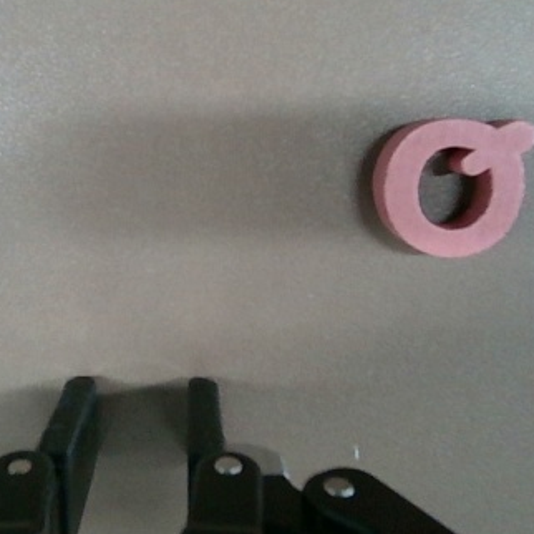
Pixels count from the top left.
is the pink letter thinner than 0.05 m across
Yep.
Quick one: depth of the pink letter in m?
0.145 m.
